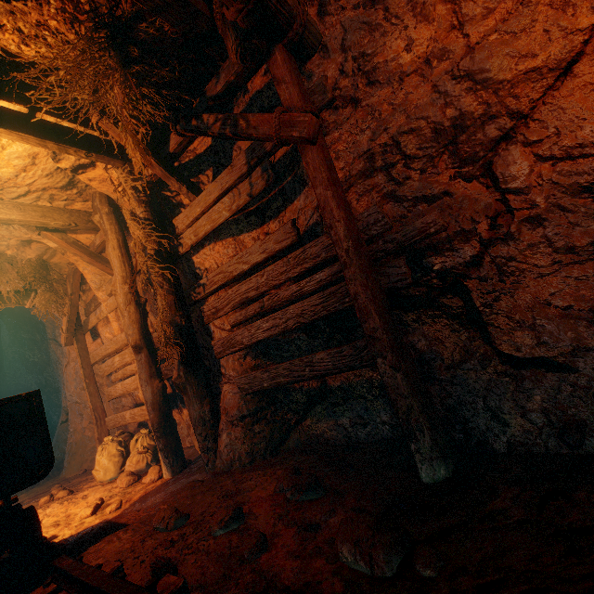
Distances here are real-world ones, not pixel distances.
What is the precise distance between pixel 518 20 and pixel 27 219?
19.3 feet

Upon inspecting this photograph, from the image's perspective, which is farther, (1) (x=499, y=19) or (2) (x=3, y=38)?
(2) (x=3, y=38)

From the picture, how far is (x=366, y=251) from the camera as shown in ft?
7.95

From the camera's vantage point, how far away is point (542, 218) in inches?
81.6

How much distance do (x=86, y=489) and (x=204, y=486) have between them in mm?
3323

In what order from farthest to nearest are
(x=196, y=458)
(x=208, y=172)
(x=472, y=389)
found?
(x=196, y=458), (x=208, y=172), (x=472, y=389)

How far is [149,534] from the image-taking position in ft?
8.25

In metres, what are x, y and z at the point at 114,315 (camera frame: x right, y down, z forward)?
(-3.40, 0.34, 5.54)

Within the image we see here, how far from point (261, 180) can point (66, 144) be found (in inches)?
89.1

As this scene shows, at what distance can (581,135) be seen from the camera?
1874 millimetres

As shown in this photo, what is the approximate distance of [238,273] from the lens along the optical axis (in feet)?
11.4

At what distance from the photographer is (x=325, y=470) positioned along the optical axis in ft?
9.07

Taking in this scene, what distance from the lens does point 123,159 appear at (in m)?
3.82

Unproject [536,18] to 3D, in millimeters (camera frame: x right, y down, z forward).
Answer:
(1596, -1855, 1976)

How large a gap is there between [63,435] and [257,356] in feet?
25.4

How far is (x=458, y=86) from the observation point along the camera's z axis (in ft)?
7.54

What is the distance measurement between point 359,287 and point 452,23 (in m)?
2.16

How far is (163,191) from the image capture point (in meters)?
4.28

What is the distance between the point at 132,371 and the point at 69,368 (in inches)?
152

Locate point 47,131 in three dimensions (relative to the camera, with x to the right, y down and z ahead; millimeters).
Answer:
(-2704, -1798, 3223)

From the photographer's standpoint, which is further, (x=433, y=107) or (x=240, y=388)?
(x=240, y=388)

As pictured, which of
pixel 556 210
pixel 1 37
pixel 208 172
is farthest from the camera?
pixel 208 172

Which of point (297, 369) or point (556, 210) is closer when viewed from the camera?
point (556, 210)
